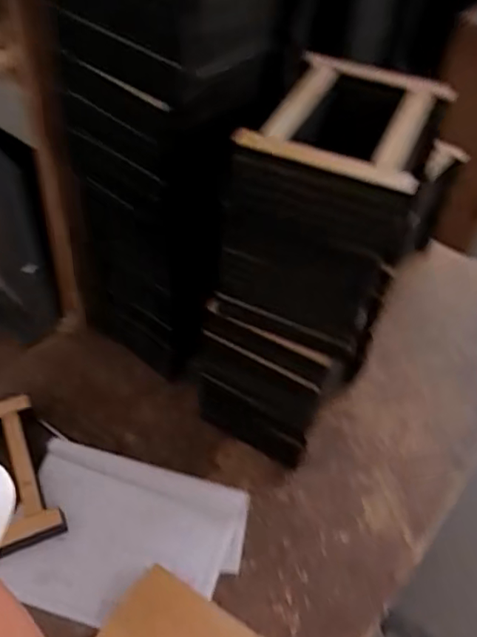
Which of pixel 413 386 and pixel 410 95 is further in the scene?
pixel 413 386

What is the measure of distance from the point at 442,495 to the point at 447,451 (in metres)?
0.08

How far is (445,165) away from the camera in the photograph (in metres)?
1.15

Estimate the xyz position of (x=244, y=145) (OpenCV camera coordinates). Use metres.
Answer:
(0.006, -0.174, 0.600)

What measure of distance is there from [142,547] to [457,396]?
61.0cm

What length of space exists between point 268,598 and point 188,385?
0.38 meters

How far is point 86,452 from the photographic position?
0.84m

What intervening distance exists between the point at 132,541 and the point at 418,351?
647mm

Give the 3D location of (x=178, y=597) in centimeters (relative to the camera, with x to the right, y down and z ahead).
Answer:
(-7.7, 35.7, 68.8)

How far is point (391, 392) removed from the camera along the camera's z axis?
1038 millimetres

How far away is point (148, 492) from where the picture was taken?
818mm

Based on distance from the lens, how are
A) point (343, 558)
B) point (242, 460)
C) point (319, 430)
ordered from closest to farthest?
point (343, 558) < point (242, 460) < point (319, 430)

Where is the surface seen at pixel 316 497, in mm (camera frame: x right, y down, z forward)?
(121, 278, 849)

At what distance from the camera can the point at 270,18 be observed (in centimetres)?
73.3

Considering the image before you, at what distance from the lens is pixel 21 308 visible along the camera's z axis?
2.29 metres

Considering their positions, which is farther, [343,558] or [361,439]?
[361,439]

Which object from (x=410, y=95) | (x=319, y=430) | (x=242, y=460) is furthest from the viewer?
(x=319, y=430)

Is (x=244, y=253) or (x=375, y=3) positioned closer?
(x=244, y=253)

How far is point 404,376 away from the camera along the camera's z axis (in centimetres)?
106.1

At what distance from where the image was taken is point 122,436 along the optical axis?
3.007ft

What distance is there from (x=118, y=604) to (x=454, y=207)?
70.76 inches

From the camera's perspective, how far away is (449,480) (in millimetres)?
857

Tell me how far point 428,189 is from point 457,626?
1.33 m
